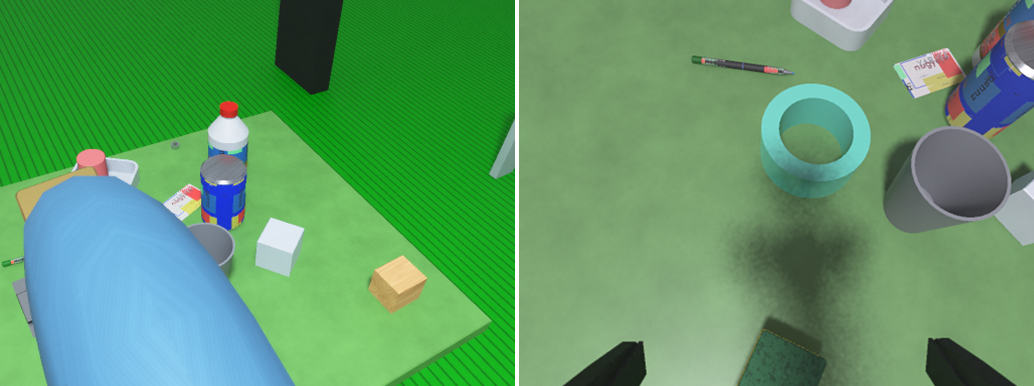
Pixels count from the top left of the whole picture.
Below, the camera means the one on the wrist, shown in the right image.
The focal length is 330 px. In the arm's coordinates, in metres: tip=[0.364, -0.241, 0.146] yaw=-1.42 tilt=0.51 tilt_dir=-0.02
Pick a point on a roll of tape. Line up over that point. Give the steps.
Roll of tape: pixel (824, 115)
Going straight down, the gripper lands at: (763, 326)
Offset right in the image: about 0.066 m
Offset up in the image: about 0.223 m
Image right, in the arm's axes = (cos(yaw), sin(yaw)) = (cos(-1.42), sin(-1.42)) = (0.150, -0.989)
Image up, in the arm's axes = (-sin(yaw), cos(yaw)) = (0.989, 0.150)
Move = offset right * image right + offset up * image up = 0.066 * (0.150, -0.989) + 0.223 * (0.989, 0.150) = (0.230, -0.032) m
New position = tip + move = (0.364, -0.241) + (0.230, -0.032) = (0.594, -0.273) m
Distance to move = sqrt(0.230^2 + (-0.032)^2) = 0.232 m
Lined up before the move (within 0.02 m)? 0.232 >= 0.02, so no
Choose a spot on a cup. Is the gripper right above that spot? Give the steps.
Cup: pixel (949, 181)
Going straight down, the gripper lands at: (763, 326)
Offset right in the image: about 0.190 m
Offset up in the image: about 0.140 m
Image right, in the arm's axes = (cos(yaw), sin(yaw)) = (cos(-1.42), sin(-1.42)) = (0.150, -0.989)
Image up, in the arm's axes = (-sin(yaw), cos(yaw)) = (0.989, 0.150)
Move = offset right * image right + offset up * image up = 0.190 * (0.150, -0.989) + 0.140 * (0.989, 0.150) = (0.167, -0.167) m
New position = tip + move = (0.364, -0.241) + (0.167, -0.167) = (0.531, -0.408) m
Distance to move = sqrt(0.167^2 + (-0.167)^2) = 0.236 m
Lined up (within 0.02 m)? 0.236 >= 0.02, so no
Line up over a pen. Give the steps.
Pen: pixel (739, 66)
Going straight down, the gripper lands at: (763, 326)
Offset right in the image: about -0.029 m
Offset up in the image: about 0.296 m
Image right, in the arm's axes = (cos(yaw), sin(yaw)) = (cos(-1.42), sin(-1.42)) = (0.150, -0.989)
Image up, in the arm's axes = (-sin(yaw), cos(yaw)) = (0.989, 0.150)
Move = offset right * image right + offset up * image up = -0.029 * (0.150, -0.989) + 0.296 * (0.989, 0.150) = (0.288, 0.073) m
New position = tip + move = (0.364, -0.241) + (0.288, 0.073) = (0.652, -0.168) m
Distance to move = sqrt(0.288^2 + 0.073^2) = 0.297 m
Lined up before the move (within 0.02 m)? 0.297 >= 0.02, so no
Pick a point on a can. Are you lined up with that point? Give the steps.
Can: pixel (1014, 77)
Going straight down, the gripper lands at: (763, 326)
Offset right in the image: about 0.231 m
Offset up in the image: about 0.220 m
Image right, in the arm's axes = (cos(yaw), sin(yaw)) = (cos(-1.42), sin(-1.42)) = (0.150, -0.989)
Image up, in the arm's axes = (-sin(yaw), cos(yaw)) = (0.989, 0.150)
Move = offset right * image right + offset up * image up = 0.231 * (0.150, -0.989) + 0.220 * (0.989, 0.150) = (0.252, -0.195) m
New position = tip + move = (0.364, -0.241) + (0.252, -0.195) = (0.616, -0.436) m
Distance to move = sqrt(0.252^2 + (-0.195)^2) = 0.319 m
Lined up (within 0.02 m)? 0.319 >= 0.02, so no
